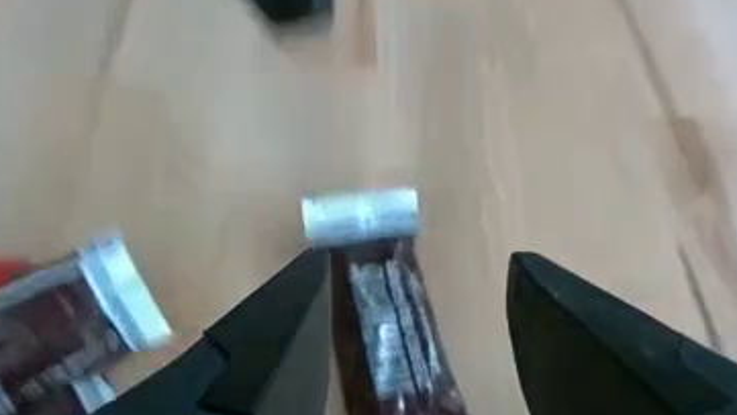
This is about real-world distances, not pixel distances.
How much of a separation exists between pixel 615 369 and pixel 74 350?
125mm

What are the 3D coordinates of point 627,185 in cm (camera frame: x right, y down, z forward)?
(8.1, -0.7, 20.6)

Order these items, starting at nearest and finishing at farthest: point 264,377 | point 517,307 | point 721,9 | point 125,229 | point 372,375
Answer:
point 264,377, point 517,307, point 372,375, point 125,229, point 721,9

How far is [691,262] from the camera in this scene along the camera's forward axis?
19.2cm

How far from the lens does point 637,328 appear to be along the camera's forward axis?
0.258ft

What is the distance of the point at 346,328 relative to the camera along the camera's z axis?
0.16m

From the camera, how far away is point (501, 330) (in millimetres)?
174

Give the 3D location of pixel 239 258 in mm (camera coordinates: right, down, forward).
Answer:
(-34, 13, 179)

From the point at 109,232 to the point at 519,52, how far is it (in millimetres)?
149

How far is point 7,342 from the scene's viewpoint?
0.15 meters

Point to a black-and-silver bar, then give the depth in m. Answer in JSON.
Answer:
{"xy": [388, 354], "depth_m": 0.156}

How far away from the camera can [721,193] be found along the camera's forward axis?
20.8cm

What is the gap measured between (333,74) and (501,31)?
6.7 cm

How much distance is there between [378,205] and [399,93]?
0.190ft

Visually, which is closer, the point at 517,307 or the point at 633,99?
the point at 517,307

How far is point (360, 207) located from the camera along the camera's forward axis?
6.89 inches

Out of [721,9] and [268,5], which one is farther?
[721,9]

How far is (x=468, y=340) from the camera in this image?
0.17 m
